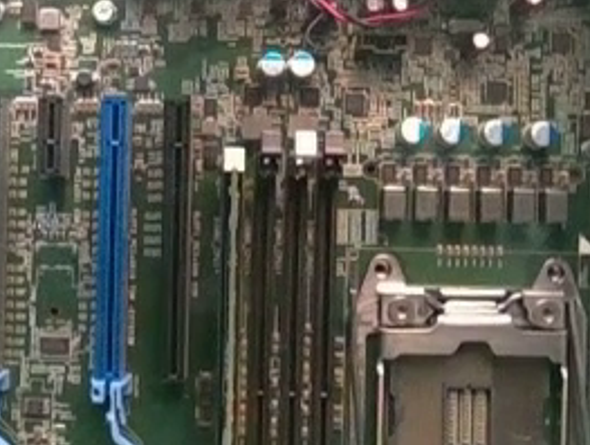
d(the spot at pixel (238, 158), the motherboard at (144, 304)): 6.0 cm
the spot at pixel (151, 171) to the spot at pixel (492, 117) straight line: 11.4 cm
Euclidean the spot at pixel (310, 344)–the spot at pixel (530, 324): 7.1 cm
